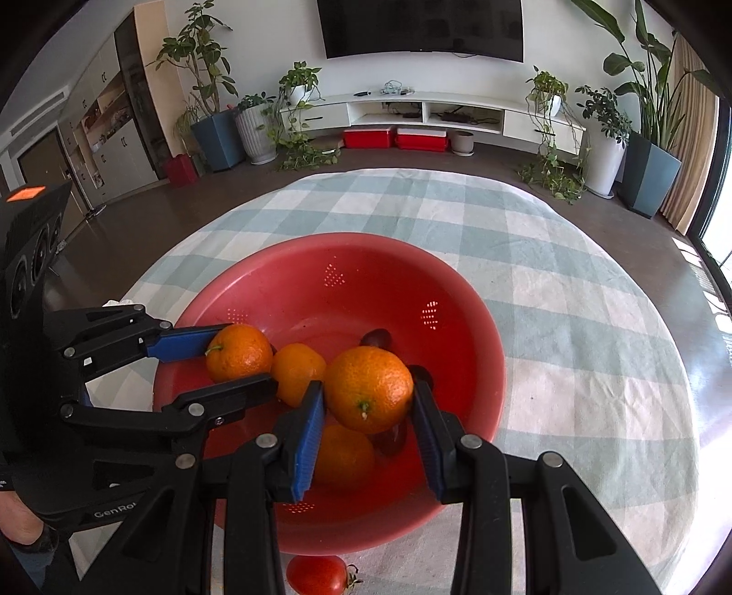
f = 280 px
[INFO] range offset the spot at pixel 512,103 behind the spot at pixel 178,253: 0.9 meters
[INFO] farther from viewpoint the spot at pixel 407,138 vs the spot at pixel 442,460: the spot at pixel 407,138
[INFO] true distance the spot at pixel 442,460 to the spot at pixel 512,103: 2.1 meters
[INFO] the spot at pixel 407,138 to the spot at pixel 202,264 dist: 1.8 meters
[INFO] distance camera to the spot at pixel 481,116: 1.4 meters
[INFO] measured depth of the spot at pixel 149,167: 2.1 meters
